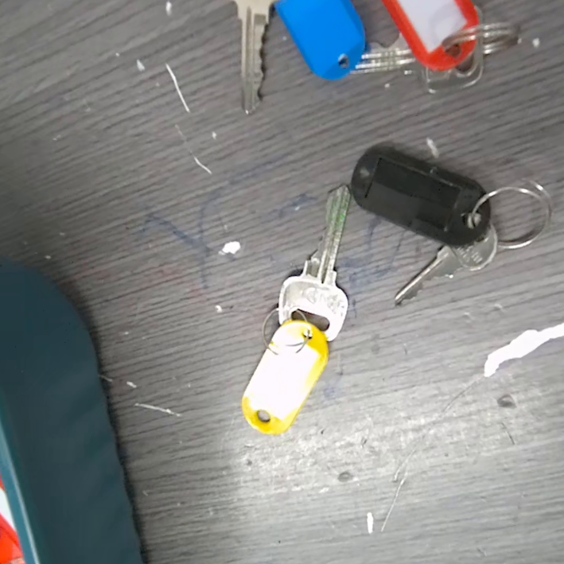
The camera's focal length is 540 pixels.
Prompt: From the camera's view, which side of the yellow tag near (x=293, y=360) should I push, right or left, to slide it away from the black-tagged key near (x=405, y=188)?
Response: right

Prompt: Laying a cloth over one half of the frame, left or right, which half leaves the black-tagged key near (x=405, y=188) covered?
Response: right

